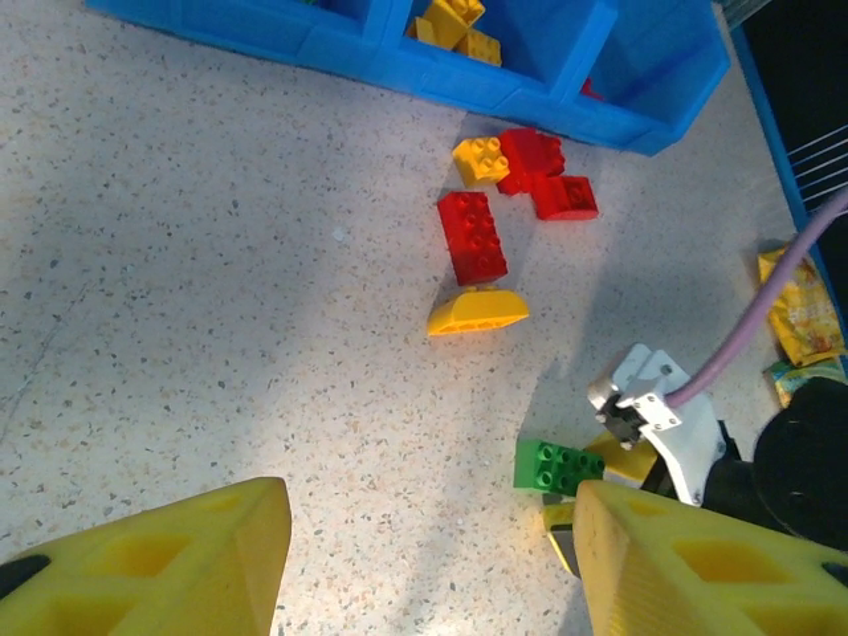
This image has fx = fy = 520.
Sorting by position in the frame with the lowest in the image listed first, which of the green brick seen at [546, 467] or the red lego seen at [478, 259] comes first?
A) the red lego
B) the green brick
Answer:
B
Reading the image line by line, starting at the top like a page of text, which of the green brick seen at [546, 467] or the red lego seen at [478, 259] comes later?
A) the red lego
B) the green brick
Answer:
B
